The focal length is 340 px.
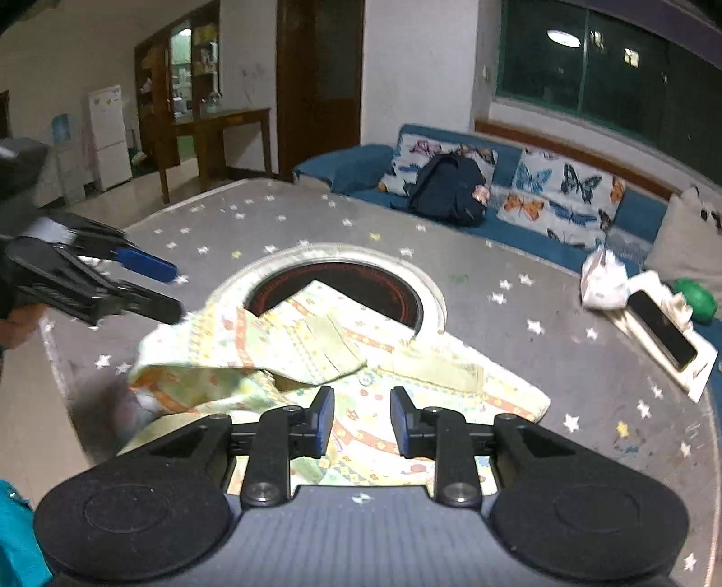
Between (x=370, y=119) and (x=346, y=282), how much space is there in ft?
6.888

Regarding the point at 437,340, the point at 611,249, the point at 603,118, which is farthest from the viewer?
the point at 603,118

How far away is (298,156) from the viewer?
2817 mm

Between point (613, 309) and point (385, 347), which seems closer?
point (385, 347)

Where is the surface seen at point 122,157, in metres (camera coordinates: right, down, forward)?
(-3.234, -2.106, 3.348)

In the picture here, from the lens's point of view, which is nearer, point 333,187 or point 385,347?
point 385,347

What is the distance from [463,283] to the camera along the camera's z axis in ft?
1.630

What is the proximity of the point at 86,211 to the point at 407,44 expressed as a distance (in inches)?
148.89

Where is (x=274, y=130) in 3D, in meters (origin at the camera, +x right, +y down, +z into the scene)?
(-0.760, -1.617, 2.606)

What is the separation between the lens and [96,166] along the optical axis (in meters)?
3.140

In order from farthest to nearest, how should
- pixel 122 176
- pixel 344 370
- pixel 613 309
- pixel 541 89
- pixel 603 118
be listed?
pixel 122 176 > pixel 541 89 > pixel 603 118 > pixel 613 309 > pixel 344 370

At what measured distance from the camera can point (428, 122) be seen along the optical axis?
6.295ft

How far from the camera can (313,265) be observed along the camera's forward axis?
528 mm

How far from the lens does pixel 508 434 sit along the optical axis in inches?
3.09

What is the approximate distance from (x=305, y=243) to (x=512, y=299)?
1.188ft

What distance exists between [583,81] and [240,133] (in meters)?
3.077

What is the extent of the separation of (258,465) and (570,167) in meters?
1.924

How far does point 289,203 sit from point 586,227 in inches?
59.36

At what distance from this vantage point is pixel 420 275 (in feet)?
1.678

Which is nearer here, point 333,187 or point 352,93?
point 333,187

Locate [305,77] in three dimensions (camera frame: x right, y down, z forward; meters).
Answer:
(-0.481, -2.075, 2.414)

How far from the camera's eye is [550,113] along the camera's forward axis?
183.3 centimetres

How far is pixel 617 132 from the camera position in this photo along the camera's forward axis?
167.9 centimetres
